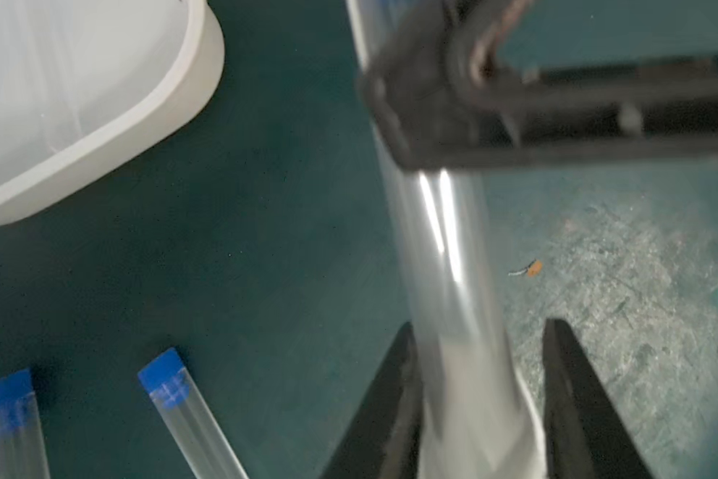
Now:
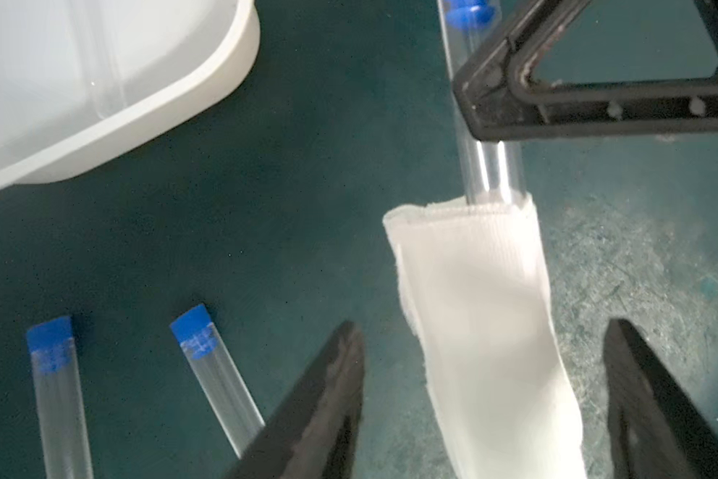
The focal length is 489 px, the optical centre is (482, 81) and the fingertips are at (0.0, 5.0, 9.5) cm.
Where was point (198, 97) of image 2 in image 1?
[153, 126]
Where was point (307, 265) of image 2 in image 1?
[285, 299]
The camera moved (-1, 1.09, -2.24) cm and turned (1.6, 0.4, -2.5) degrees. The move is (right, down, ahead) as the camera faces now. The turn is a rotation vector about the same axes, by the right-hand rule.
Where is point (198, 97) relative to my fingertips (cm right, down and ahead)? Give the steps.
Same point in image 1: (153, 126)
Lens distortion: small
Without the rotation = (153, 126) rotated by (-1.6, -0.4, 2.5) degrees = (145, 125)
Parallax in x = 145 - 198 = -53 px
Pixels from centre = 145 - 482 = -337 px
Depth = (focal length × move right - pixels from centre × move ahead) / parallax = (489 × (-1) - (-337) × (-2.24)) / (-53) = (-489 - 754.88) / (-53) = -1243.88 / (-53) = 23.5 cm
Right of the camera = (x - centre x) × depth / focal length = (198 - 482) × 23.5 / 489 = -13.6 cm
Down from the camera = (y - centre y) × depth / focal length = (97 - 81) × 23.5 / 489 = 0.8 cm
Offset = (right, down, depth) - fingertips = (-13.6, 0.8, 23.5) - (0.0, 5.0, 9.5) = (-13.6, -4.2, 14.0) cm
Would the fingertips close on that exact spot? no
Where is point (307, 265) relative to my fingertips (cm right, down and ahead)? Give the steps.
Same point in image 1: (285, 299)
Lens distortion: small
Without the rotation = (285, 299) rotated by (-1.6, -0.4, 2.5) degrees = (269, 307)
Parallax in y = 307 - 265 = 42 px
Pixels from centre = 307 - 81 = 226 px
Depth = (focal length × move down - pixels from centre × move ahead) / parallax = (489 × 1.09 - 226 × (-2.24)) / 42 = (533.01 - (-506.24)) / 42 = 1039.25 / 42 = 24.7 cm
Right of the camera ≈ -8.9 cm
Down from the camera ≈ 8.8 cm
Offset = (right, down, depth) - fingertips = (-8.9, 8.8, 24.7) - (0.0, 5.0, 9.5) = (-8.9, 3.8, 15.2) cm
Would the fingertips close on that exact spot? no
